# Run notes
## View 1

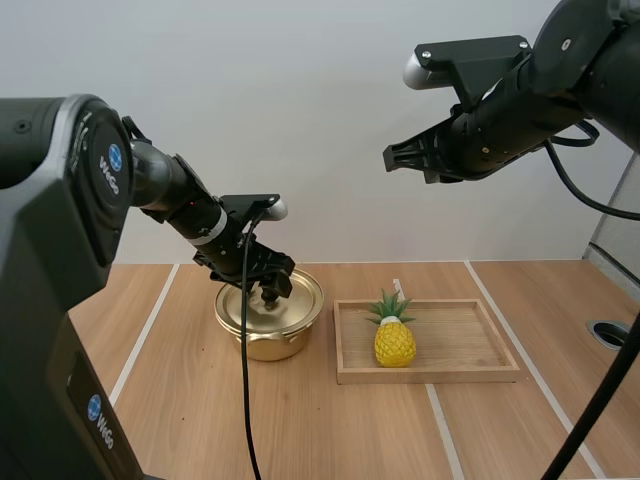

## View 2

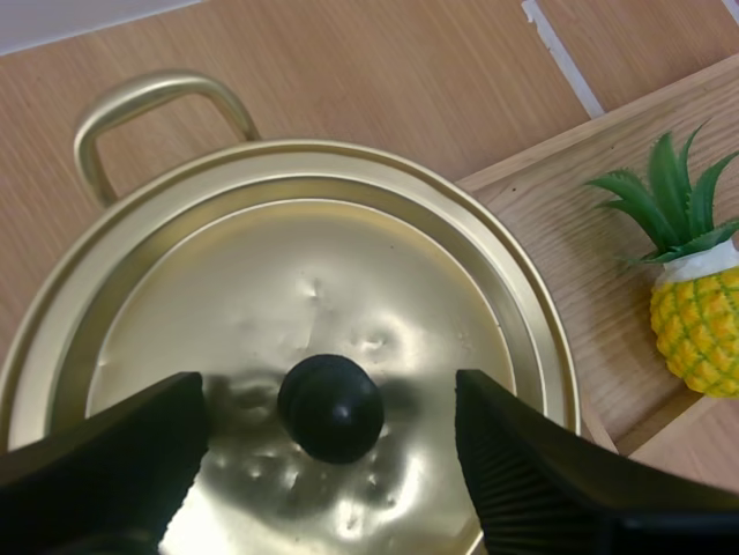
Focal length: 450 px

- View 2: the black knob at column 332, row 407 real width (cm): 3
